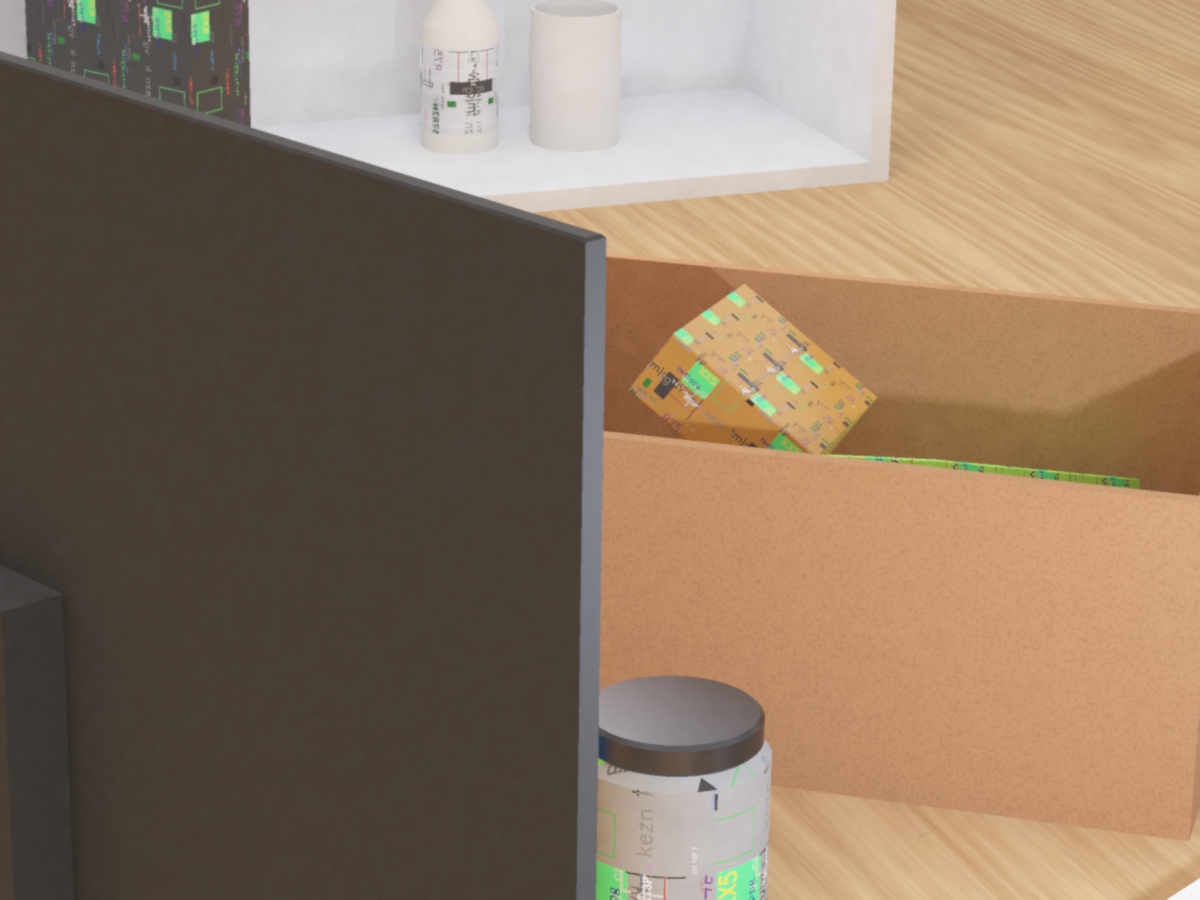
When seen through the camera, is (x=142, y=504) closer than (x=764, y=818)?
Yes

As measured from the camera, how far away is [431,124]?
9.158 ft

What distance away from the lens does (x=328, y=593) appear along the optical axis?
1.11 meters

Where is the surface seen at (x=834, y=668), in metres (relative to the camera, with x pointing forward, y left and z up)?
(1.714, -0.112, -0.105)

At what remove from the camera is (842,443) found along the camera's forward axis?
1.99 metres

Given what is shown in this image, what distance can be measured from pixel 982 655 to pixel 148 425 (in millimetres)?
631

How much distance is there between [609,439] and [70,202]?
57.6 centimetres

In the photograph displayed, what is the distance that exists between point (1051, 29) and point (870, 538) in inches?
66.87

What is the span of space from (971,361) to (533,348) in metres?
0.96

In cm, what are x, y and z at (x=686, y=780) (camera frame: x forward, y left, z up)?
(154.9, -3.7, -14.3)

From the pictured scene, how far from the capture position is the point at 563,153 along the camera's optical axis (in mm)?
2798

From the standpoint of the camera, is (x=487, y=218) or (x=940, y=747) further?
(x=940, y=747)

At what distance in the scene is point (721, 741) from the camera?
1550mm

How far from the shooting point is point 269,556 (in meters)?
1.13

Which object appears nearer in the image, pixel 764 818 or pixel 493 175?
pixel 764 818

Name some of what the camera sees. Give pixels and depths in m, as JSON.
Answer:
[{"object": "box", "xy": [751, 382], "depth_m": 1.794}]

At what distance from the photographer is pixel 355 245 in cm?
106.3

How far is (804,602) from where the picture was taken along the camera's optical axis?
5.601 ft
